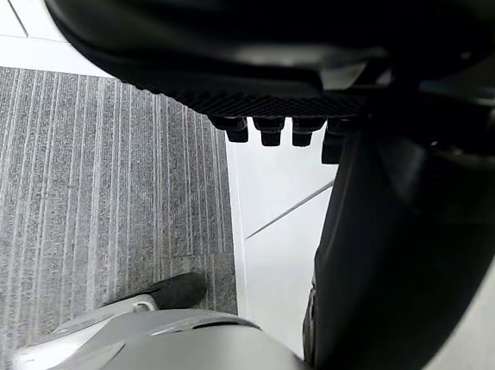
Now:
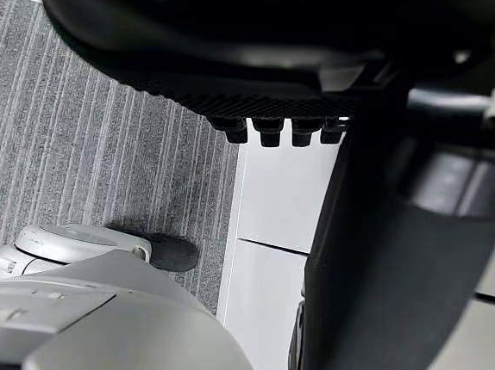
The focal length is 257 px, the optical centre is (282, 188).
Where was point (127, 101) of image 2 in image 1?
[114, 138]
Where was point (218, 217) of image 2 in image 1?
[221, 229]
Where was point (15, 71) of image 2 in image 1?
[4, 131]
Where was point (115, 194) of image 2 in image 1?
[117, 225]
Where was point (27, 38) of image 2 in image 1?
[11, 100]
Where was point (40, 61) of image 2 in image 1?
[27, 118]
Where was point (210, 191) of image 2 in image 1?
[208, 206]
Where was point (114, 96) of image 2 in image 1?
[101, 137]
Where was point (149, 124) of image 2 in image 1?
[139, 155]
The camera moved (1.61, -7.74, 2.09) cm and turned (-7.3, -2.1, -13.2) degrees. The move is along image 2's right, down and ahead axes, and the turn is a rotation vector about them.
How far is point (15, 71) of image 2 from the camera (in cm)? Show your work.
Same point in image 1: (4, 131)
Lens distortion: too large to triangulate
Depth by eye ≈ 46.7 cm
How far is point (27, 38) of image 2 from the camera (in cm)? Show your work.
Same point in image 1: (11, 100)
Lens distortion: too large to triangulate
Depth by eye ≈ 47.7 cm
